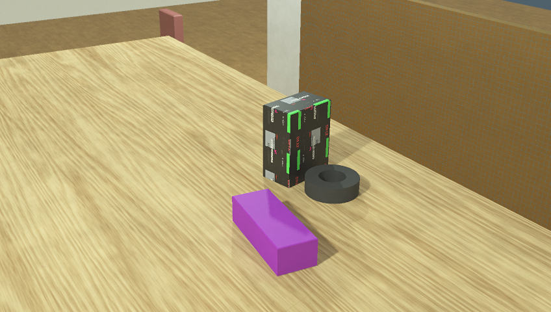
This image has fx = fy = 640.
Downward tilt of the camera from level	25 deg
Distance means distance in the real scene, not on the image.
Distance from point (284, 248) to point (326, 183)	15.8 cm
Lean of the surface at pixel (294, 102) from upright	90 deg
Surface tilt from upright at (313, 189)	0 deg
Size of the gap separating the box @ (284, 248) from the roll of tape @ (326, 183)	5.9 cm
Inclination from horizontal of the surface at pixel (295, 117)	90 deg
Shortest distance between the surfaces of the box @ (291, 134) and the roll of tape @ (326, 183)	0.7 cm
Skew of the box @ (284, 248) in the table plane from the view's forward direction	26 deg
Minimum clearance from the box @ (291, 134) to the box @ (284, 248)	6.2 cm
